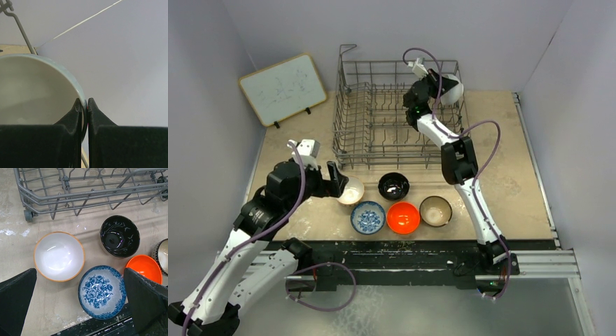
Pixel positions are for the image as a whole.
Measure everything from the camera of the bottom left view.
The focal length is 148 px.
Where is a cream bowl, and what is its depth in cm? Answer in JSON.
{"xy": [59, 256], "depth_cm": 36.1}
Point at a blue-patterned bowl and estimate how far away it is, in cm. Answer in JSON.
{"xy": [102, 291], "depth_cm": 38.1}
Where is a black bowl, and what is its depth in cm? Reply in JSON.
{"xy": [120, 236], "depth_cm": 42.3}
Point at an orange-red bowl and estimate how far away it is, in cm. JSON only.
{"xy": [144, 268], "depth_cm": 40.6}
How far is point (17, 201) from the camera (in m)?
0.37
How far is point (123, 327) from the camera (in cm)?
38.8
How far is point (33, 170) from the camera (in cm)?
40.4
